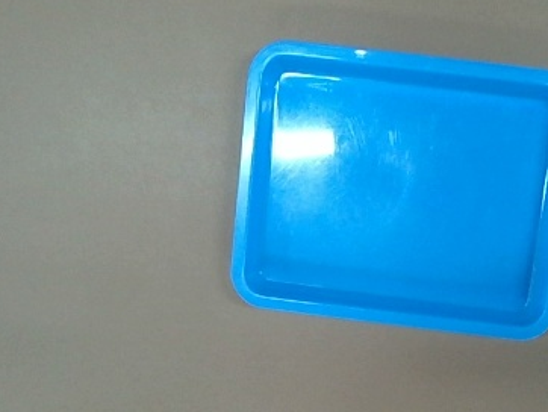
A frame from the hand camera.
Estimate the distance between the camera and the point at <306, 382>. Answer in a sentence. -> That's 0.621 m.
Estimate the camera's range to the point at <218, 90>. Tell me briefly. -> Roughly 0.629 m from the viewpoint.
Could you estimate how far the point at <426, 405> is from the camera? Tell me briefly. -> Roughly 0.598 m from the viewpoint.
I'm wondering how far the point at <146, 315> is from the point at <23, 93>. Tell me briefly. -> approx 0.262 m
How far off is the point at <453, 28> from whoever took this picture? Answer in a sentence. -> I'd estimate 0.585 m.
